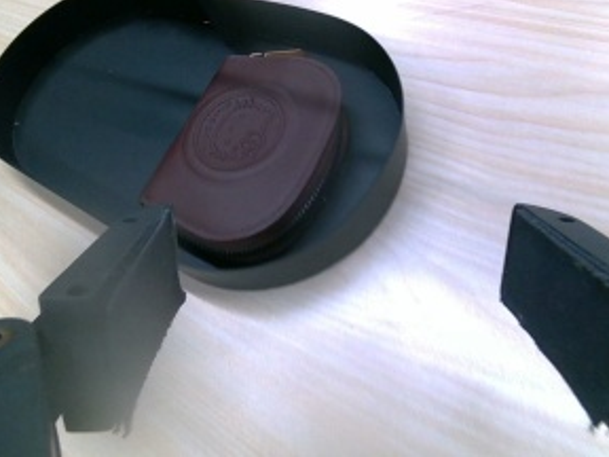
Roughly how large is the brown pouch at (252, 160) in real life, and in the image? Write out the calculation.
True span ≈ 11.0 cm
Endpoints: (195, 253), (314, 62)
Apparent span = √((314 − 195)² + (253 − 62)²) = 225 px
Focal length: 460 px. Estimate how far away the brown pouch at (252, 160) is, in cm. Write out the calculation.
Depth = focal length × true span ÷ apparent span = 460 × 11.0 ÷ 225 = 22.5 cm
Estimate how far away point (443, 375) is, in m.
0.178
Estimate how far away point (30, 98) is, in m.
0.338
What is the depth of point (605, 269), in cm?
7.2
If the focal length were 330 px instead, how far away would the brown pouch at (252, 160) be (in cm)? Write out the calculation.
Depth = focal length × true span ÷ apparent span = 330 × 11.0 ÷ 225 = 16.1 cm
